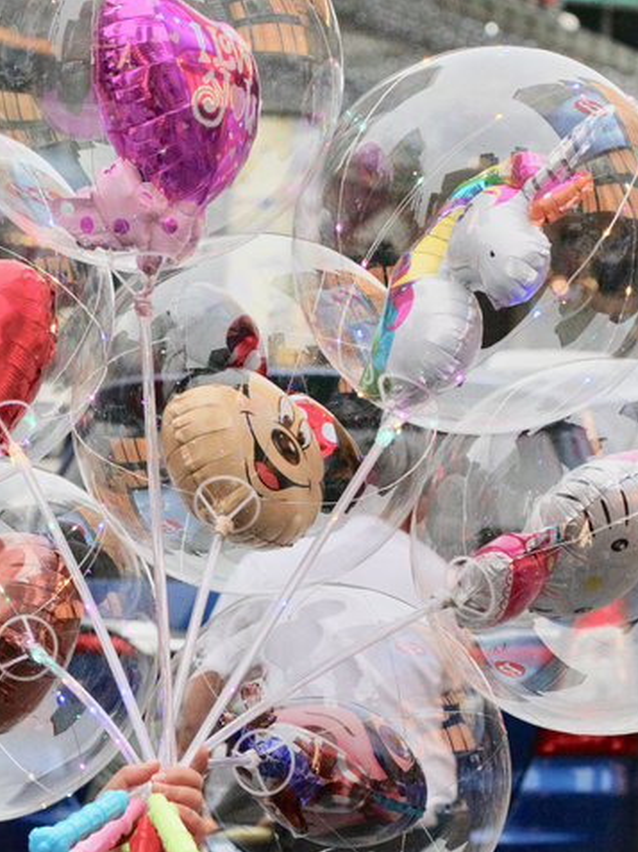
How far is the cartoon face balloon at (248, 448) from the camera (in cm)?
340.2
